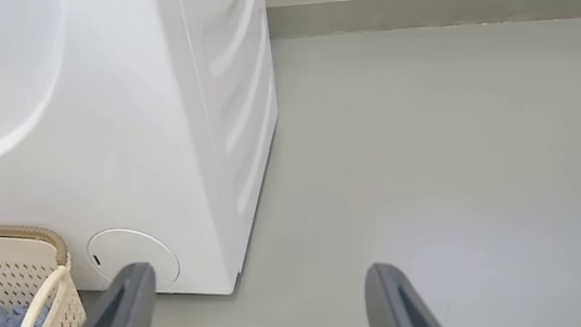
the depth at pixel <390, 8>?
(A) 114 centimeters
(B) 169 centimeters
(A) 114 centimeters
Which is at a greater distance from the camera, pixel <190, 158> or pixel <534, 82>?
(A) pixel <534, 82>
(B) pixel <190, 158>
(A) pixel <534, 82>
Pixel <571, 296> — depth?
(A) 13 centimeters
(B) 6 centimeters
(C) 27 centimeters
(D) 57 centimeters
(D) 57 centimeters
What is the distance between the camera and pixel <495, 306>?
(A) 36 centimeters
(B) 57 centimeters
(C) 91 centimeters
(D) 23 centimeters
(B) 57 centimeters
Of the two, pixel <82, 159> and pixel <323, 99>, which is closest to the camera?
(A) pixel <323, 99>
(B) pixel <82, 159>
(B) pixel <82, 159>
How distant is pixel <323, 99> from pixel <534, 82>?
(A) 34 centimeters
(B) 19 centimeters
(A) 34 centimeters
